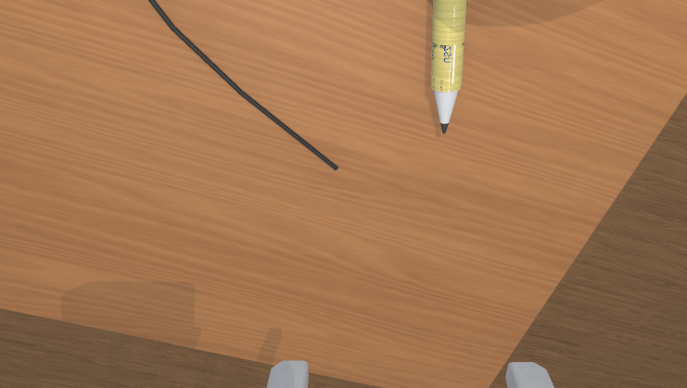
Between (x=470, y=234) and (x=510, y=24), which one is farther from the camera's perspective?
(x=470, y=234)

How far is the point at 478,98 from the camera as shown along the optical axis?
0.340 meters

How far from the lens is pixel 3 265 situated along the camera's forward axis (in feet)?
1.325

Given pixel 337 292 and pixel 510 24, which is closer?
pixel 510 24

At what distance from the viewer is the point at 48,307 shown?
42.5 cm

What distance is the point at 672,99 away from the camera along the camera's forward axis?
1.116ft

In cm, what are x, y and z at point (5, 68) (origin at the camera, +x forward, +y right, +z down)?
(32.9, -20.0, -7.4)

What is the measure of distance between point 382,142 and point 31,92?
21.7 cm

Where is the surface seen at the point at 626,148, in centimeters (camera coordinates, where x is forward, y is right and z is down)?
(35.8, 18.7, -3.0)

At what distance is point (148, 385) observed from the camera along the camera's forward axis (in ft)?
5.508

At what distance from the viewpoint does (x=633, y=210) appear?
4.479ft

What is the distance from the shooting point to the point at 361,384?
1687 millimetres

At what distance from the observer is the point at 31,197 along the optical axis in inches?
14.75

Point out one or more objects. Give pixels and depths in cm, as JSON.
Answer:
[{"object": "marker", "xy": [448, 40], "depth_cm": 30.3}]

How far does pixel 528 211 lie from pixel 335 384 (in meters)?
1.432

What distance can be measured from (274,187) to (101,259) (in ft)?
0.467

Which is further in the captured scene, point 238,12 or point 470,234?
point 470,234

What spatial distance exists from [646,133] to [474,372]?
24.0cm
